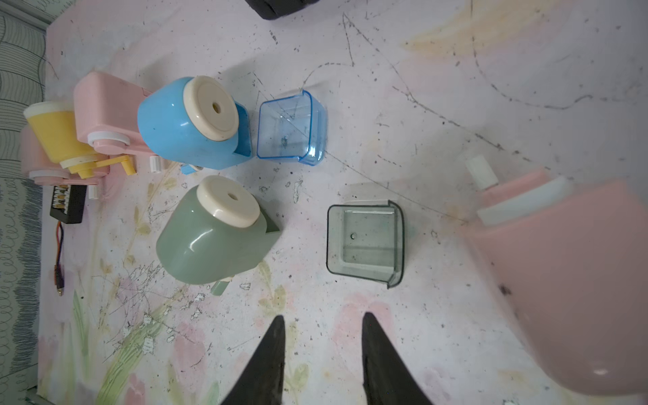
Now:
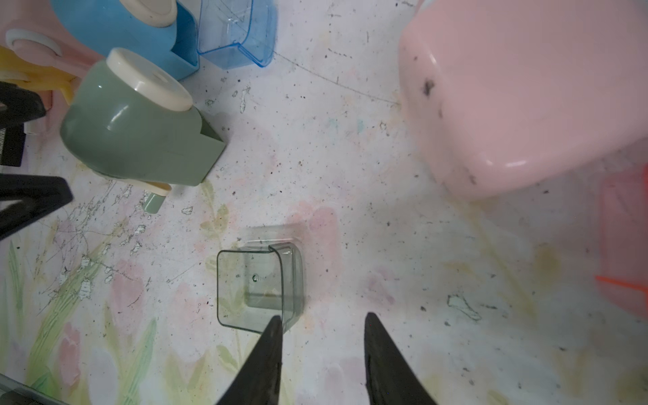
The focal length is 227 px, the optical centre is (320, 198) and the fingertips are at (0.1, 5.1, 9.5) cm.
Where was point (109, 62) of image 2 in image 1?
[198, 196]
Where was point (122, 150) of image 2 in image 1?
[199, 263]
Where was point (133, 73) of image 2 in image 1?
[214, 204]
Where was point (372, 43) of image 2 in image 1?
[421, 156]
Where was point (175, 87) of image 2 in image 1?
[245, 204]
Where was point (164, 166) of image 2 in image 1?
[232, 266]
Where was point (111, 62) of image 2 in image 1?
[200, 196]
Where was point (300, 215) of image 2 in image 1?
[355, 306]
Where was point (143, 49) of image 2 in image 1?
[209, 155]
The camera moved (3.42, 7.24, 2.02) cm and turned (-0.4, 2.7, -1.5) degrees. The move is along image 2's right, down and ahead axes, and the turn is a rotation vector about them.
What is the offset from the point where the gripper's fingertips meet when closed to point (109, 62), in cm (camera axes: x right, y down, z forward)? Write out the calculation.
Match in image 1: (198, 196)
Lens distortion: small
Corrected for the turn = (198, 196) rotated by (0.4, -2.7, 1.5) degrees = (184, 191)
Shift in y = 191 - 62 = 129 px
Pixels from centre = 191 - 198 = -7 px
Depth = (focal length * move down - pixels from centre * move ahead) / shift = (227 * 7.24 - (-7) * 2.02) / 129 = (1643.48 - (-14.14)) / 129 = 1657.62 / 129 = 12.8 cm
Right of the camera ~ -12.0 cm
Down from the camera ~ -7.1 cm
From the fingertips = (right, down, depth) - fingertips = (-12.0, -7.1, 12.8) - (0.1, 5.1, 9.5) = (-12.1, -12.2, 3.3) cm
If I closed now, would that point be between the fingertips? no
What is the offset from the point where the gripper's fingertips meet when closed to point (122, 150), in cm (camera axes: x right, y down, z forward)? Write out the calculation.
Match in image 1: (199, 263)
Lens distortion: small
Corrected for the turn = (199, 263) rotated by (0.4, -2.7, 1.5) degrees = (183, 260)
Shift in y = 260 - 150 = 110 px
Pixels from centre = 260 - 198 = 62 px
Depth = (focal length * move down - pixels from centre * move ahead) / shift = (227 * 7.24 - 62 * 2.02) / 110 = (1643.48 - 125.24) / 110 = 1518.24 / 110 = 13.8 cm
Right of the camera ~ -12.1 cm
Down from the camera ~ -2.7 cm
From the fingertips = (right, down, depth) - fingertips = (-12.1, -2.7, 13.8) - (0.1, 5.1, 9.5) = (-12.2, -7.8, 4.3) cm
If I closed now, would that point be between the fingertips? no
